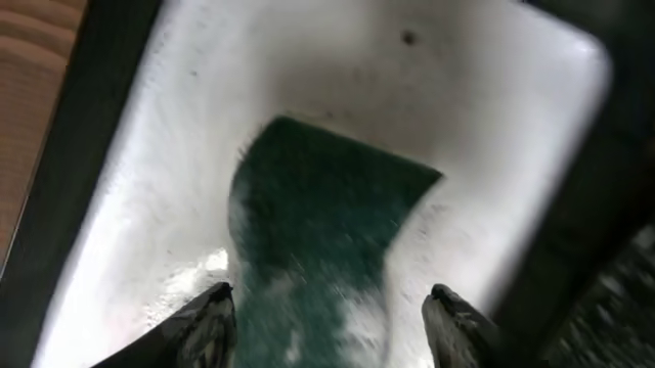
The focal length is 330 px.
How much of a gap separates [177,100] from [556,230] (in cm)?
17.4

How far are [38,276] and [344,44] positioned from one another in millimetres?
172

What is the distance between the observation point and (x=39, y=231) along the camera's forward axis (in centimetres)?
14.8

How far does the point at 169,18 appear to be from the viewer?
13.3 cm

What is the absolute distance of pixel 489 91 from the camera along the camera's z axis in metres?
0.14

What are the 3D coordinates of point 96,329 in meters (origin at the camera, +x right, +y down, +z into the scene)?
(-0.112, 0.069, 0.157)

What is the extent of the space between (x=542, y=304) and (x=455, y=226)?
0.06 meters

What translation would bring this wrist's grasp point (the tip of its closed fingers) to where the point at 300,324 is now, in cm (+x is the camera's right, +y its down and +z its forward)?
(-1.1, 2.2, 3.7)

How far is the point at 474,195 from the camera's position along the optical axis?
14.3 cm

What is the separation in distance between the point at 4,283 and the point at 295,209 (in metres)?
0.14

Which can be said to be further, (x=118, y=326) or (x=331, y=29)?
(x=118, y=326)

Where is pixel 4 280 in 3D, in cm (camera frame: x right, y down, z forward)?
(-14.8, 4.4, 15.0)

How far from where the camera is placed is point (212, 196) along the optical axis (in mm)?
145

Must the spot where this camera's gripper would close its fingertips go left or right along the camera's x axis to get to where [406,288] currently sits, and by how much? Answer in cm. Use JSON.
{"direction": "right", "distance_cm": 3.6}

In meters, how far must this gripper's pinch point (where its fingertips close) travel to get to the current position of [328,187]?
0.05

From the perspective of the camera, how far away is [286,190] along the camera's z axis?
0.13 m

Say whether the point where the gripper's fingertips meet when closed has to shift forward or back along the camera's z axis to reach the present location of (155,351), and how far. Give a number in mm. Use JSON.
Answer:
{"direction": "back", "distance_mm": 37}

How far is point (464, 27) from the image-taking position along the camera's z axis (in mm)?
131

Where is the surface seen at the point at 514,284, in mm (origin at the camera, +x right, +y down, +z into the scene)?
(84, 46, 150)

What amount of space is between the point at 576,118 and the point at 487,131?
0.04 m

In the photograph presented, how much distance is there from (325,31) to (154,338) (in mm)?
119

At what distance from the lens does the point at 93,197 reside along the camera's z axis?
0.484 ft

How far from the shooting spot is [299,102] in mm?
138
